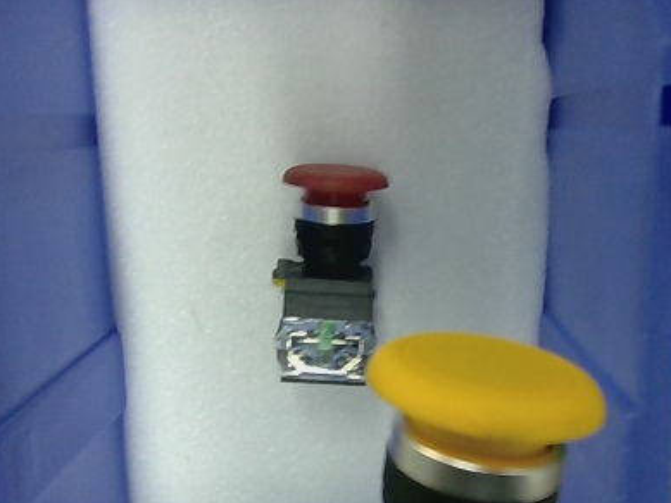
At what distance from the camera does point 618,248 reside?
9.13 inches

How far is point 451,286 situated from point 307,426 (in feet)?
0.27

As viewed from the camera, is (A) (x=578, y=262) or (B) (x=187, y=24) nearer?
(A) (x=578, y=262)

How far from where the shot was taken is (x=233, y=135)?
1.002 ft

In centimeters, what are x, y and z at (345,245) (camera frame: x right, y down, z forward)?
(0.4, -0.2, 28.3)

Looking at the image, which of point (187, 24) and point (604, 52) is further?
point (187, 24)

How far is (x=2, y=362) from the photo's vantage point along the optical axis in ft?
0.78

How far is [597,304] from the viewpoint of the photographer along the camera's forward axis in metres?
0.25

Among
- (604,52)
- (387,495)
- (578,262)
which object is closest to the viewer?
(387,495)

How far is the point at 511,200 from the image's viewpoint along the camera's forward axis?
30.5 centimetres

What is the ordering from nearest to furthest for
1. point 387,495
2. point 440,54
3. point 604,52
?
point 387,495, point 604,52, point 440,54

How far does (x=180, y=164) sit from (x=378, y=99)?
79mm

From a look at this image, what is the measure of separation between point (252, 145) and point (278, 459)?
0.13m

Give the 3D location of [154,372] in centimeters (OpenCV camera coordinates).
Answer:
(-7.2, 4.9, 32.4)

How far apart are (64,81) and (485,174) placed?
6.05 inches

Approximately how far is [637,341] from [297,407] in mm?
150

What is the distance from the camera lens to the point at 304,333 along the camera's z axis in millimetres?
288

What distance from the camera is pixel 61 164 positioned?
0.28m

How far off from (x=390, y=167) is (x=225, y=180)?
6.3 cm

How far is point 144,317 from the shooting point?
1.052 feet

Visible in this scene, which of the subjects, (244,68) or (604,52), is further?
(244,68)

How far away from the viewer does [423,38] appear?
296 millimetres

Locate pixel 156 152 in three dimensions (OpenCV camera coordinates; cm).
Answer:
(-6.7, -3.7, 30.7)
